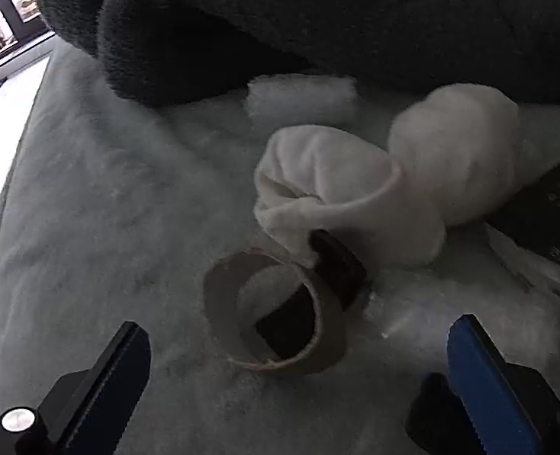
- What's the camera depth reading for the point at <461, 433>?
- It's about 121 mm away.
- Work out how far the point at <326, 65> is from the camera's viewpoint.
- I'd estimate 268 mm.
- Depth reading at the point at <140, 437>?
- 156 mm or so.
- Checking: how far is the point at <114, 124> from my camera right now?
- Close to 325 mm.
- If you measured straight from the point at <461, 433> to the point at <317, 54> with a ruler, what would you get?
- It's about 215 mm.
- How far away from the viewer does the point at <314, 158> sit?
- About 159 mm from the camera.
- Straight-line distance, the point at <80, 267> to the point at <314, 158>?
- Roughly 143 mm.
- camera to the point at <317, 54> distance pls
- 259 mm.
